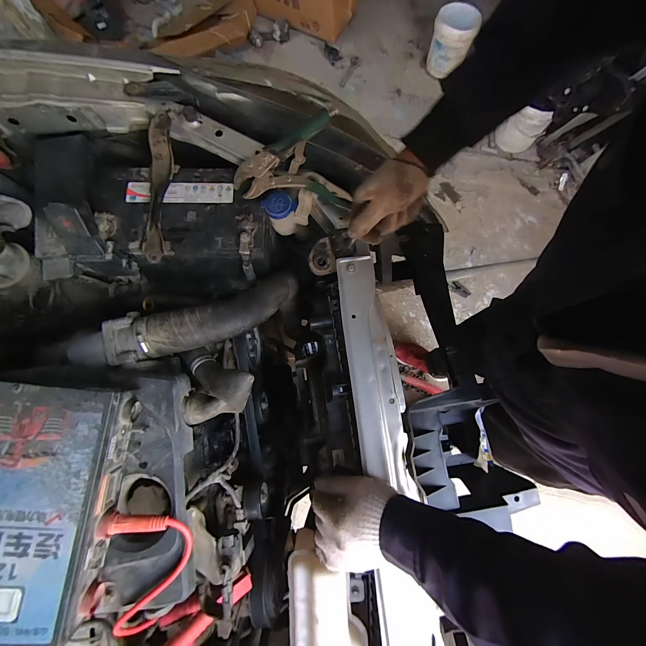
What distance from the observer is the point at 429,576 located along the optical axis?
1.050 ft

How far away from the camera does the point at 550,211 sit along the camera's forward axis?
5.221ft

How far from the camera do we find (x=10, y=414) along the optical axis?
0.344m

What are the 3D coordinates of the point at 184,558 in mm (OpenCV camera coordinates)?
(-195, 332, 403)

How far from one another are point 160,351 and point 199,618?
0.417m

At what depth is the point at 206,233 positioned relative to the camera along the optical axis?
1.659 feet

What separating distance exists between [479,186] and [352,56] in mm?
1228

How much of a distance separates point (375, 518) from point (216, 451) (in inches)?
12.41

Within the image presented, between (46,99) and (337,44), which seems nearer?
(46,99)

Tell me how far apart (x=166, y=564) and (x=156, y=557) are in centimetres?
1.6

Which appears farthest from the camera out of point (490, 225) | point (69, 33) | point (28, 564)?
point (69, 33)

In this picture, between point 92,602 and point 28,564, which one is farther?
point 92,602

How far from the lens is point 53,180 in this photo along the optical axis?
50.8cm

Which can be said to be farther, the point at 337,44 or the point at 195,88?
the point at 337,44

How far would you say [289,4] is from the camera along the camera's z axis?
1774mm

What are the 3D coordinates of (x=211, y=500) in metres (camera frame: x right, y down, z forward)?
(-0.193, 0.307, 0.495)

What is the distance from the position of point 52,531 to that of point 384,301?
4.355 ft

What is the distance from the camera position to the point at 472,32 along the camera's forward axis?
63.20 inches

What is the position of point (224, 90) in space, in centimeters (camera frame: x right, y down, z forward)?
(-17.9, -42.1, 52.0)

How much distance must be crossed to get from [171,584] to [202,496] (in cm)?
10.8

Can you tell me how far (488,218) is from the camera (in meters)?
1.560

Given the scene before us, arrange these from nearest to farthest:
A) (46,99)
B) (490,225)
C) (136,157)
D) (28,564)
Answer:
(28,564)
(46,99)
(136,157)
(490,225)

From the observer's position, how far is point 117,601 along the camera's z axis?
391 millimetres
